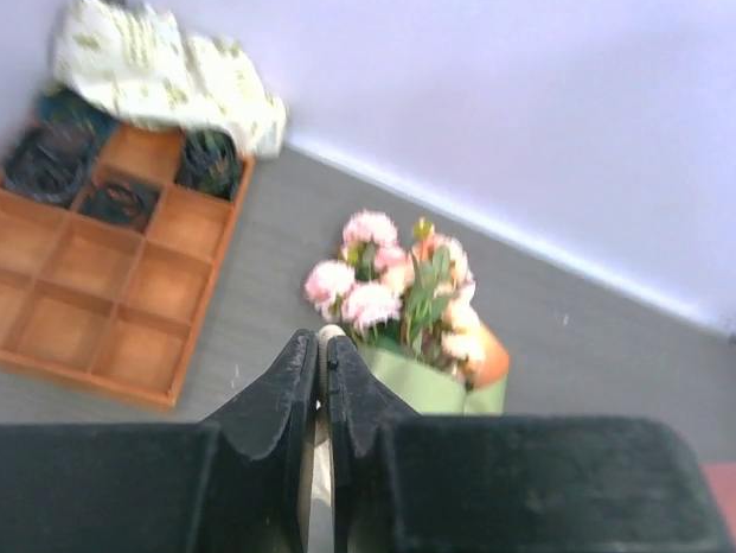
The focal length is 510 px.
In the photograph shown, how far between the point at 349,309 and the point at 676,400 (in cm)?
58.2

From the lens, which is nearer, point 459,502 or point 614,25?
point 459,502

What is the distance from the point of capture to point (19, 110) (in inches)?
21.43

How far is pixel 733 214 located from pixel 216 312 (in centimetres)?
74.6

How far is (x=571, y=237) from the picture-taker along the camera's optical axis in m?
0.871

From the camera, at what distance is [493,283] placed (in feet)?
2.659

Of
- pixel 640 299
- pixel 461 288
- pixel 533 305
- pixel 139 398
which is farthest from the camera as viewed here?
pixel 640 299

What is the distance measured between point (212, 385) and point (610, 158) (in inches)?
24.06

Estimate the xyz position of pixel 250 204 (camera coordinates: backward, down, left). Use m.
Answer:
(-0.700, -0.099, 0.163)

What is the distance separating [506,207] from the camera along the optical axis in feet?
2.755

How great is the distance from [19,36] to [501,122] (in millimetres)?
583

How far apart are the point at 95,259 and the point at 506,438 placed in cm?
61.7

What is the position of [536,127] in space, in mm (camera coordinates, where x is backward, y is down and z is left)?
(-716, -202, -227)

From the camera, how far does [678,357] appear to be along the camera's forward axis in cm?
89.5

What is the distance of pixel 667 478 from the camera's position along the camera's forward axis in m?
0.033

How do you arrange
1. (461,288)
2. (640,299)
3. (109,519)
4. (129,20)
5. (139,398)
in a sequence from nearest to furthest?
(109,519) → (139,398) → (129,20) → (461,288) → (640,299)

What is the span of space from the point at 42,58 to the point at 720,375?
3.654 feet

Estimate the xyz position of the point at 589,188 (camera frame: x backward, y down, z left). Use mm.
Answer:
(-783, -130, -326)

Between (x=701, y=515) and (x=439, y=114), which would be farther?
(x=439, y=114)

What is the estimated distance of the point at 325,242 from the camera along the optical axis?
720 millimetres

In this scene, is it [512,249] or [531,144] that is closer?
[531,144]

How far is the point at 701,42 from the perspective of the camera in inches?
23.61

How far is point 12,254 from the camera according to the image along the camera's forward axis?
0.518 metres
